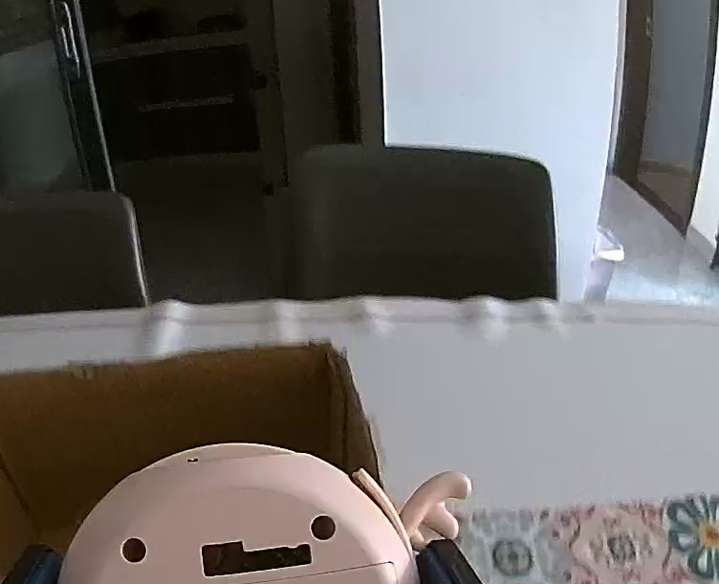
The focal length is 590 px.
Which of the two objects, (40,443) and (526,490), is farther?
(526,490)

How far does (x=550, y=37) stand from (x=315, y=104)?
66.2 centimetres

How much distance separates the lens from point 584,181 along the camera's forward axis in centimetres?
151.4

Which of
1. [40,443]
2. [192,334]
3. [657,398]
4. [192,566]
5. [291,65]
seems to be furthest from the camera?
[291,65]

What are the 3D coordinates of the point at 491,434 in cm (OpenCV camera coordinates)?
(11.6, 11.7, 48.7)

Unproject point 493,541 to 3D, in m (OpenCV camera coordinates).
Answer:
(0.103, 0.173, 0.391)

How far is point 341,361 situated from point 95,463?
17.8cm

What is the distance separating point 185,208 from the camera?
2765 mm

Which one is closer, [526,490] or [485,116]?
[526,490]

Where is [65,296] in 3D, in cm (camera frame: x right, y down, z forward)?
(-36.7, -0.3, 67.9)

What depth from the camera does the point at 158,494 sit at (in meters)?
0.09

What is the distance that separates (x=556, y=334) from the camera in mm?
621

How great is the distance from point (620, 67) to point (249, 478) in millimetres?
3840

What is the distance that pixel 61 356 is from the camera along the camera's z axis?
22.53 inches

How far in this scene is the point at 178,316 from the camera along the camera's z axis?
63.5 centimetres

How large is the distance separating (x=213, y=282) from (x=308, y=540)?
212.0cm

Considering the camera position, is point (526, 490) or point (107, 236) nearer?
point (526, 490)

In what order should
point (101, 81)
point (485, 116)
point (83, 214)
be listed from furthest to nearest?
point (101, 81), point (485, 116), point (83, 214)

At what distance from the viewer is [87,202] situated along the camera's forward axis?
2.221 ft

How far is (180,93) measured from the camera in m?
3.14

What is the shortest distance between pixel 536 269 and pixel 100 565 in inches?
31.12

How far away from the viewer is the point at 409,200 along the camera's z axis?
0.81 meters

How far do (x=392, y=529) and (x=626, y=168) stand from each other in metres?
3.96
